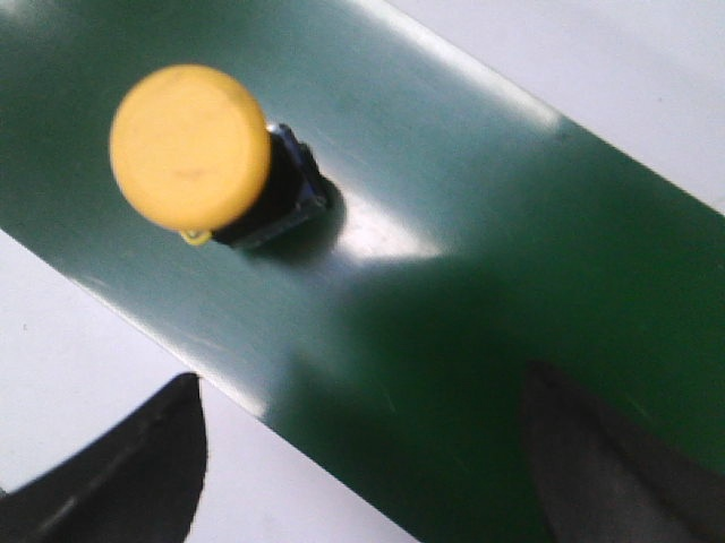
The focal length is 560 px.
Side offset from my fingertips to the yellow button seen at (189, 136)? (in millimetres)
34 millimetres to the left.
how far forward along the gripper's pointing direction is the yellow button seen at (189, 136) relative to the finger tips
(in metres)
0.007 metres.
